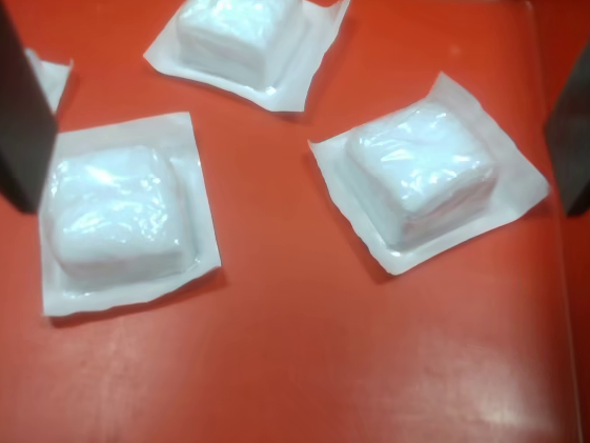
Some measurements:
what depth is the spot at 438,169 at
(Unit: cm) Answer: 25
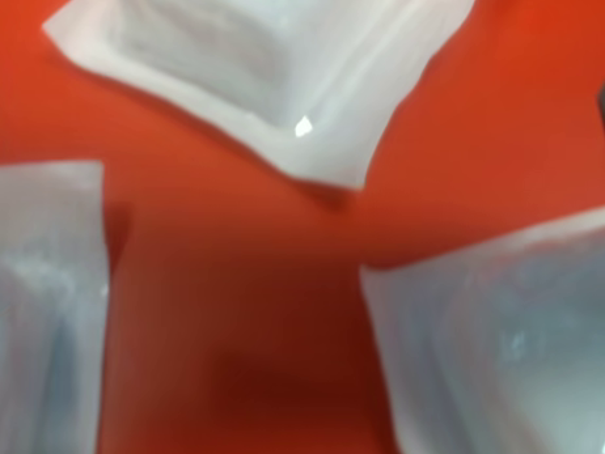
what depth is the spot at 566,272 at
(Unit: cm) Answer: 13
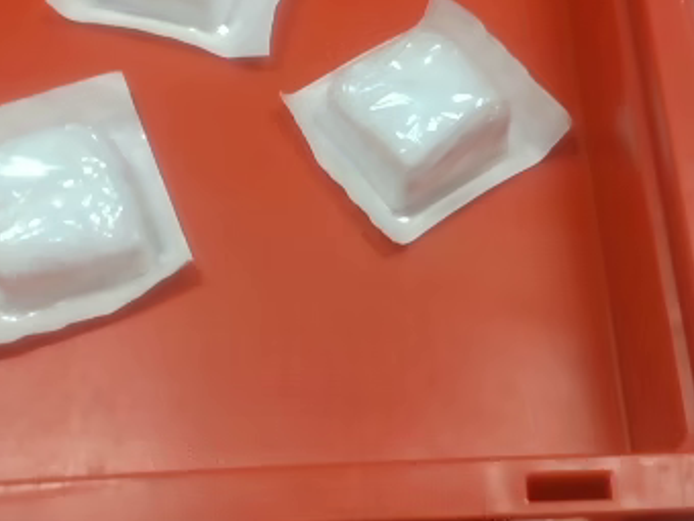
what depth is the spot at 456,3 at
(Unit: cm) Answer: 44
